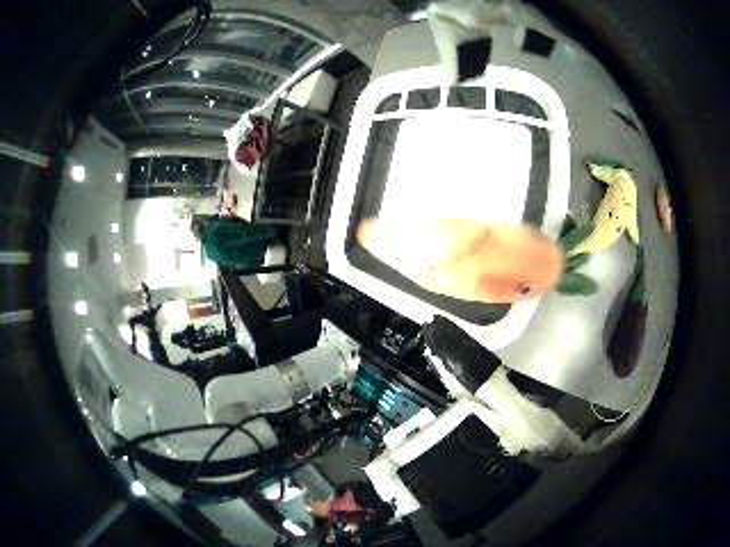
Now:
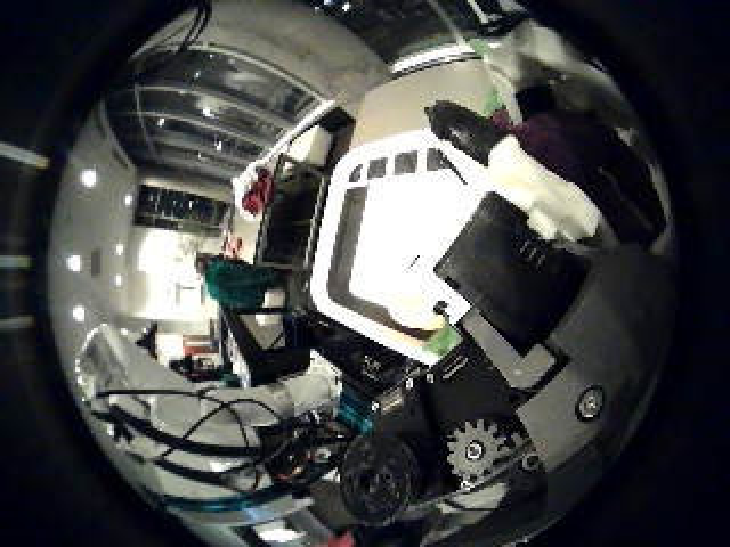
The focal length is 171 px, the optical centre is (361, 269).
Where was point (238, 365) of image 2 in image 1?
[241, 334]
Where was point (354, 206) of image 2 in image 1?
[381, 146]
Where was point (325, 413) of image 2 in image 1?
[339, 386]
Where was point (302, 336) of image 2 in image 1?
[306, 296]
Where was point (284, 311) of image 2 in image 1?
[285, 269]
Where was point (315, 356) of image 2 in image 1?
[327, 326]
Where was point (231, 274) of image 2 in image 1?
[229, 234]
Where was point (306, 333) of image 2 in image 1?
[311, 293]
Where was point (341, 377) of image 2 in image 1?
[358, 351]
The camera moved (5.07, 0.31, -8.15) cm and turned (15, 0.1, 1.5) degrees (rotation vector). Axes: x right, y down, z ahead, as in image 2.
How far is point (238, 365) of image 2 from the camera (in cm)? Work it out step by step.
In image 1: (241, 334)
Lens distortion: too large to triangulate
Estimated depth ≈ 52.1 cm
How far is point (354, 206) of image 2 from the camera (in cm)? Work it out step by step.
In image 1: (381, 146)
Lens distortion: too large to triangulate
Estimated depth ≈ 42.2 cm
